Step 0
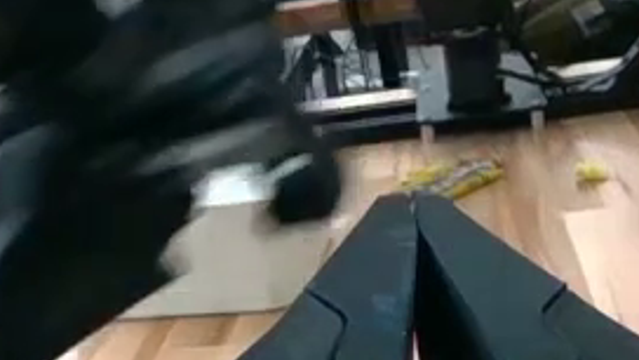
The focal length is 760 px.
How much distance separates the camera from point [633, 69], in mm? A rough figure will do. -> 718
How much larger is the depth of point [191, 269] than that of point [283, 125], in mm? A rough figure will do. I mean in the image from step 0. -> 306
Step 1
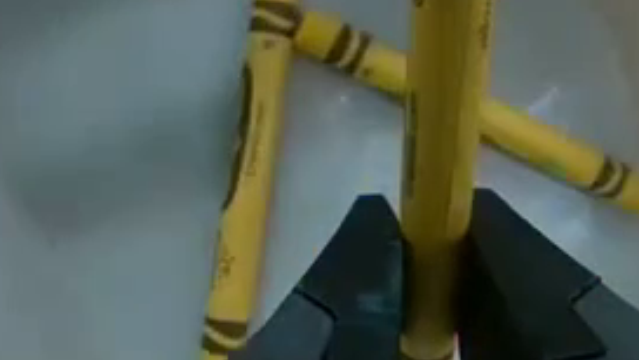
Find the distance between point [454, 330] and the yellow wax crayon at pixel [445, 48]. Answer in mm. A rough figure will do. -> 33
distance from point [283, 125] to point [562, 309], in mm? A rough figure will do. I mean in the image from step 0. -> 138
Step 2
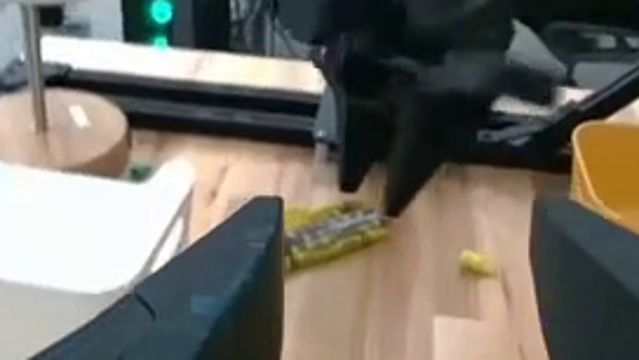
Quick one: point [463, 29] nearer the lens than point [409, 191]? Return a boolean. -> True
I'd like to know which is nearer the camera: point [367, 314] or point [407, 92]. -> point [407, 92]
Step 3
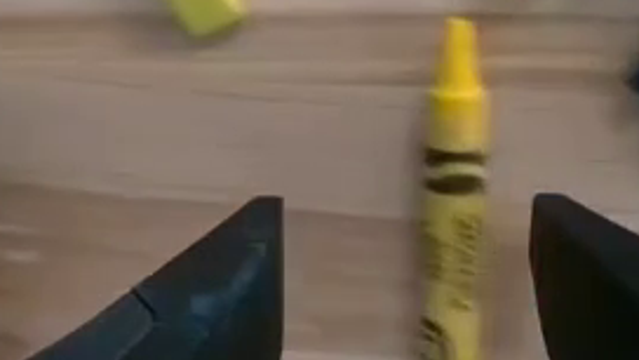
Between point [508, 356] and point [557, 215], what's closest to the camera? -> point [557, 215]
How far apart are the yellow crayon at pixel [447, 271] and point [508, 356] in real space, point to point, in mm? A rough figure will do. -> 22
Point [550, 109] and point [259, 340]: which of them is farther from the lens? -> point [550, 109]
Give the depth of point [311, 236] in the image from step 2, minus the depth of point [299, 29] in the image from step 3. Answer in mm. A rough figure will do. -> 477
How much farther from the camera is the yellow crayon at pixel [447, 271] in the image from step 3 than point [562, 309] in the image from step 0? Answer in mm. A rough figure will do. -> 41
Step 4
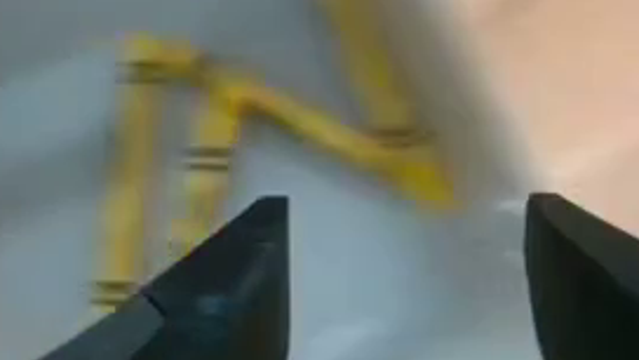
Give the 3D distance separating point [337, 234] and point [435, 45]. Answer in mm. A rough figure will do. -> 62
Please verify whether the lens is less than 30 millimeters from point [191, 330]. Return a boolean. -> False
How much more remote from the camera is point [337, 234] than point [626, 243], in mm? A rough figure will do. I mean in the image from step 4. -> 134
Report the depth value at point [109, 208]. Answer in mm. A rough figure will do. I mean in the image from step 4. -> 211
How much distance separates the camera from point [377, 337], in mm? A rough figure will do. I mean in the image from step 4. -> 223
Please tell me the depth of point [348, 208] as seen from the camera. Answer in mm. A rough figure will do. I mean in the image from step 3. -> 119
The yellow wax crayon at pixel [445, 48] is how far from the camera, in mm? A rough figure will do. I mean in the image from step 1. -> 77
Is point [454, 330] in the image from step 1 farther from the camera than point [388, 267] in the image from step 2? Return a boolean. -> False
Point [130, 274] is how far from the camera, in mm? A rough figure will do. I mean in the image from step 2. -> 428
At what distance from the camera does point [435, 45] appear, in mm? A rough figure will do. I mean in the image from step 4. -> 221
